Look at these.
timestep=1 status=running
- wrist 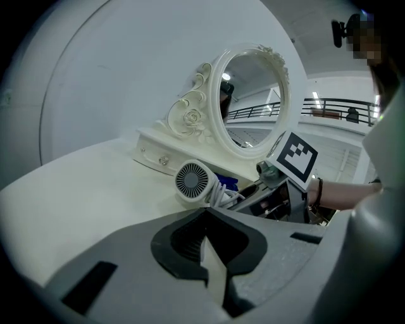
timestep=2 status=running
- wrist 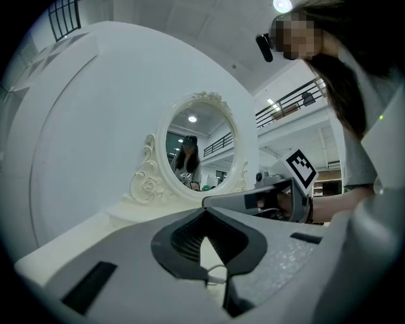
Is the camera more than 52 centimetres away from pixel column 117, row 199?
Nope
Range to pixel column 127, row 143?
37.2 centimetres
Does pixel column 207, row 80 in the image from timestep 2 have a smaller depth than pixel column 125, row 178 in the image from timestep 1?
Nope
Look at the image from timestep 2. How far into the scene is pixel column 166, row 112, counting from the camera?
45.9 centimetres
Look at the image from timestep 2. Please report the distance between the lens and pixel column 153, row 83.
44.8 centimetres
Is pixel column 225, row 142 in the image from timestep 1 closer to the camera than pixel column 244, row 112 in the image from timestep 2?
Yep
